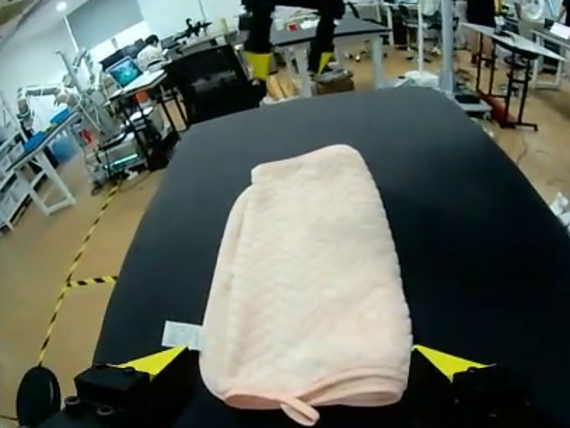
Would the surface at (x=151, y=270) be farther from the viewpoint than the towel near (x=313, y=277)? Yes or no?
yes
